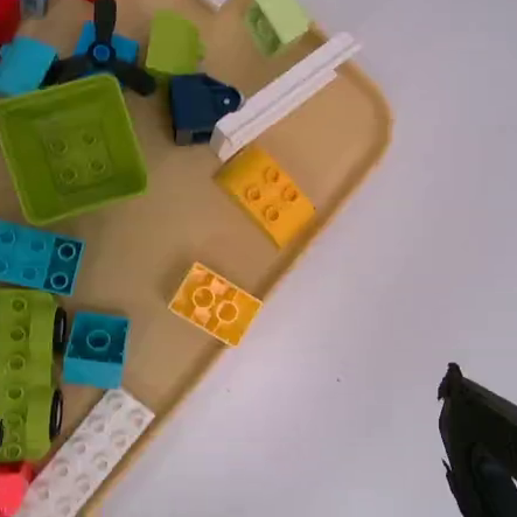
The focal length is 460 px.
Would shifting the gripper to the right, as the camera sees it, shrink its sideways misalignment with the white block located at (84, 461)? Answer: no
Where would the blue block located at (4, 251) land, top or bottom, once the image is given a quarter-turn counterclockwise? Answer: bottom
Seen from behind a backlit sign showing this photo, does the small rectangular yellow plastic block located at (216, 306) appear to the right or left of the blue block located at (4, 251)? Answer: left
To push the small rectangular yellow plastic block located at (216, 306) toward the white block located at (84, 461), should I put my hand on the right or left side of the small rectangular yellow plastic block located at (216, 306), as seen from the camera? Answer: right
